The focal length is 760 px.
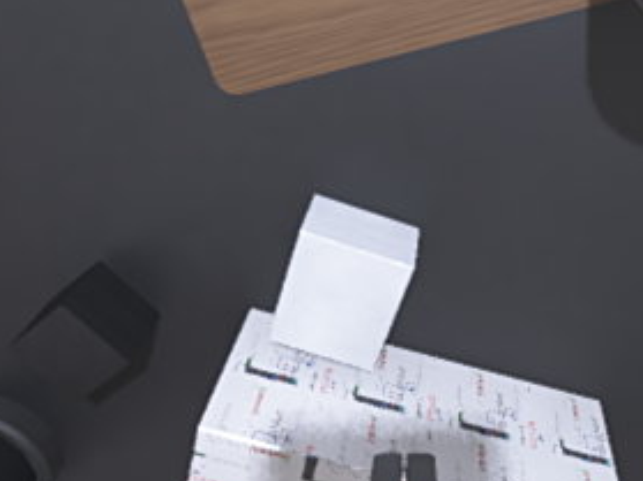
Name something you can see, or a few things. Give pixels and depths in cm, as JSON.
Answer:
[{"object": "block", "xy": [344, 284], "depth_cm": 36.2}, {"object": "cube", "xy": [86, 332], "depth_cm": 39.6}]

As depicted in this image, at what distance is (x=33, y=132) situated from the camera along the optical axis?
39.8 centimetres

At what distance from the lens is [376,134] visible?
0.366 meters

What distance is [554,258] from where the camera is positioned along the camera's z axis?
38.2 centimetres

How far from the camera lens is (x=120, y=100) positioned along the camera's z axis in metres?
0.381

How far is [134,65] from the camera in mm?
371

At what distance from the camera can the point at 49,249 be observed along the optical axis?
43.1 cm
